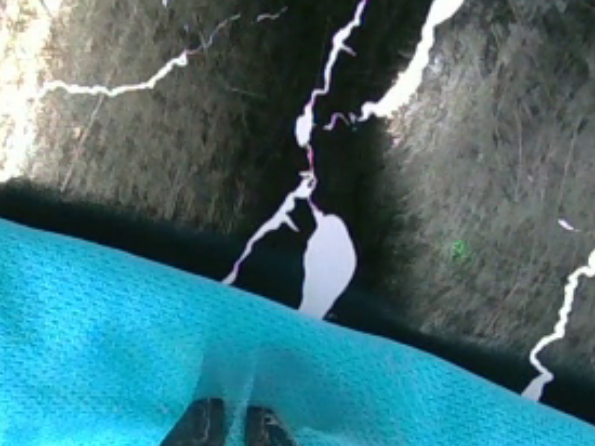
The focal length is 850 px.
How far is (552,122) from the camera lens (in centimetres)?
13.0

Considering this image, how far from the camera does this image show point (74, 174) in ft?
0.427

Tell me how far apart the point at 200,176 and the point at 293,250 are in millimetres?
19

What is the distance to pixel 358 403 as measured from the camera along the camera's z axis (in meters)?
0.136

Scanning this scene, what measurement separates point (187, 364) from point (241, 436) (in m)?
0.016

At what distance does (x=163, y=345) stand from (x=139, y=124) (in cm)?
3.5

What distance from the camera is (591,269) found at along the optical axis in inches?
5.50

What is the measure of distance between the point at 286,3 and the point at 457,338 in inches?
2.44

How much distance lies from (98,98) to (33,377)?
0.046 m

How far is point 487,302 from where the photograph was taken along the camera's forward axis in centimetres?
14.1

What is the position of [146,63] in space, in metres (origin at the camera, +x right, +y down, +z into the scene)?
(-0.022, -0.023, 0.124)

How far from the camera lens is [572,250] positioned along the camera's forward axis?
13.8cm

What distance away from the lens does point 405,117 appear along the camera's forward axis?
12.9cm

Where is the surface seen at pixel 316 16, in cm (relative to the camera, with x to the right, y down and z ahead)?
(0.3, -2.9, 12.3)

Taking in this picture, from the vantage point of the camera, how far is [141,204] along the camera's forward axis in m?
0.133

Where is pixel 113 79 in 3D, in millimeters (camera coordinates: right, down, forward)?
(-27, -21, 125)

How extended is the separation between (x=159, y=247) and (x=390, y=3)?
0.051 meters

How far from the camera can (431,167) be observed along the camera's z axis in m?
0.132
